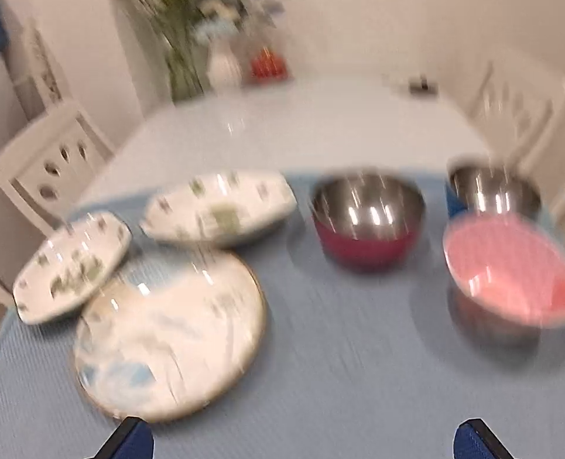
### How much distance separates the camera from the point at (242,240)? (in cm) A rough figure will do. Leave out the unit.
40

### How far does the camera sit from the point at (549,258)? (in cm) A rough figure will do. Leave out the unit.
28

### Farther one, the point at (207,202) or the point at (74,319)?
point at (207,202)

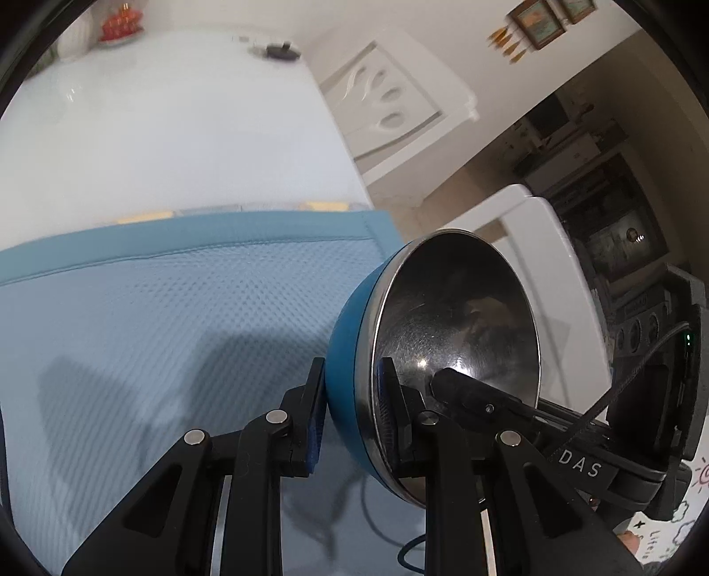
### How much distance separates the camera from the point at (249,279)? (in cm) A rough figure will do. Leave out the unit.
20

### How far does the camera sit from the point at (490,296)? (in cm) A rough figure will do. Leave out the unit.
14

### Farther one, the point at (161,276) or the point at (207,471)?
point at (161,276)

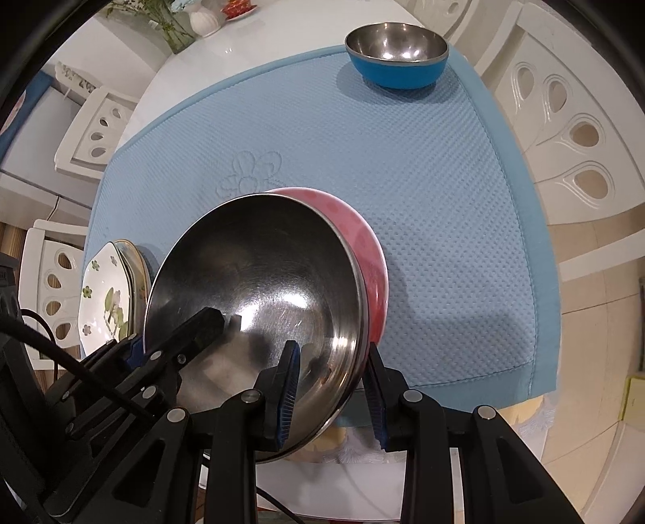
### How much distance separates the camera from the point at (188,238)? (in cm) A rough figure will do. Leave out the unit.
13

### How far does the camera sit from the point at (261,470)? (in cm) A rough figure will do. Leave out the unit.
21

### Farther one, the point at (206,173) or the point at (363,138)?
point at (206,173)

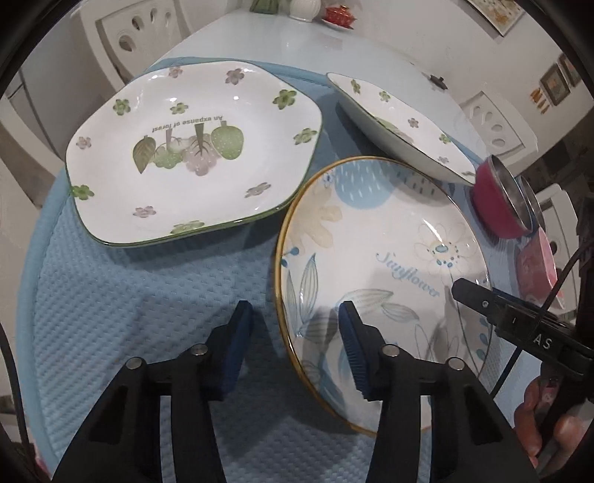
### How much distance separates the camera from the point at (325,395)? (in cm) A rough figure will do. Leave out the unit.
9

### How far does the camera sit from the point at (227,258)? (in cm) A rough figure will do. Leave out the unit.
13

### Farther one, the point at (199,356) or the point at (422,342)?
point at (422,342)

